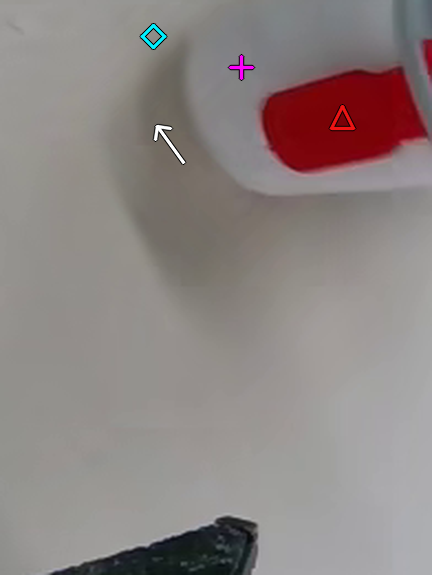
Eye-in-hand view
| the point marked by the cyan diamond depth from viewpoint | 17.5 centimeters |
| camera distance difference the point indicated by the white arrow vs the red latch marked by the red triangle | 2.8 centimeters |
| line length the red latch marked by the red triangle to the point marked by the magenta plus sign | 2.8 centimeters |
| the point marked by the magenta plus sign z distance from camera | 16.2 centimeters |
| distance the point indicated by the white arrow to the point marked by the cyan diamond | 2.0 centimeters |
